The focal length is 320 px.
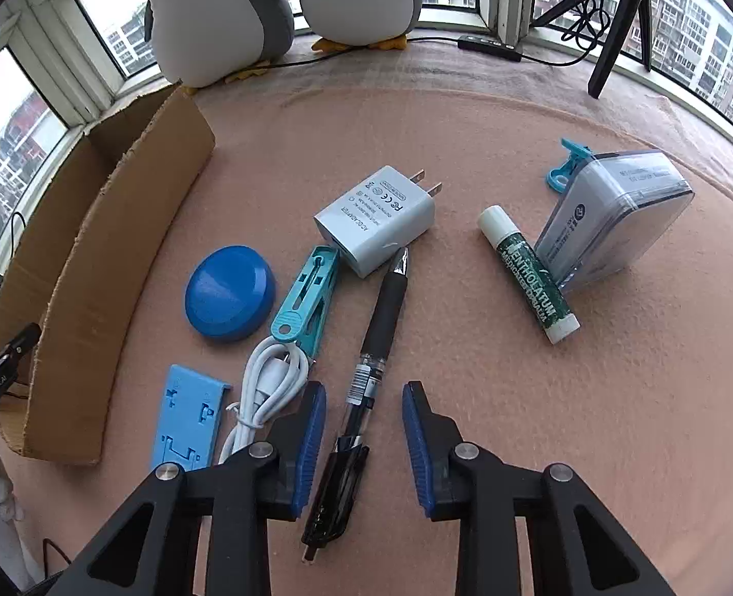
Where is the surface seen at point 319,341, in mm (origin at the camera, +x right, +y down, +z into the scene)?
(-21, 20, 141)

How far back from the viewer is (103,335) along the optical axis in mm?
134

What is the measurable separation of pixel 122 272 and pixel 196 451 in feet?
0.365

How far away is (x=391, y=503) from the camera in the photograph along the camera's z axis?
11.0 centimetres

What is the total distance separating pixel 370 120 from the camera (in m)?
0.202

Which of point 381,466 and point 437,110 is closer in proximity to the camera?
point 381,466

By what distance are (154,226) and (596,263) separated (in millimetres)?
244

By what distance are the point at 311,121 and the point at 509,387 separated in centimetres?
22.0

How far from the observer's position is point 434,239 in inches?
6.11

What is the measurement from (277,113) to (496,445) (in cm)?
27.4

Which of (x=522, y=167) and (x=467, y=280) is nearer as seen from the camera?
(x=467, y=280)

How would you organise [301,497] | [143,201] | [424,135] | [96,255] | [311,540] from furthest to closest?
[424,135]
[143,201]
[96,255]
[311,540]
[301,497]

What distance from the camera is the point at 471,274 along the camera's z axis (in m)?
0.145

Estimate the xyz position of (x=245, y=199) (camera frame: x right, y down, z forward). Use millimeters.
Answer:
(-77, -64, 185)

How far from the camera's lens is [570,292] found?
135 millimetres

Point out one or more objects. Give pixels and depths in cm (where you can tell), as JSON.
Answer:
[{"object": "light blue phone stand", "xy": [186, 421], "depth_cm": 12.8}, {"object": "white charger", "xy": [378, 220], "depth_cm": 13.7}, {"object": "teal clip", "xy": [306, 296], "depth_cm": 13.0}, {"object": "blue round lid", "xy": [229, 298], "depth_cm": 14.3}, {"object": "white cable", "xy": [266, 386]}, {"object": "lip balm tube", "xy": [529, 272], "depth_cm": 12.7}]

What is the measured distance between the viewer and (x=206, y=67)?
251 millimetres

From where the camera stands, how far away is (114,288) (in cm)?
14.0
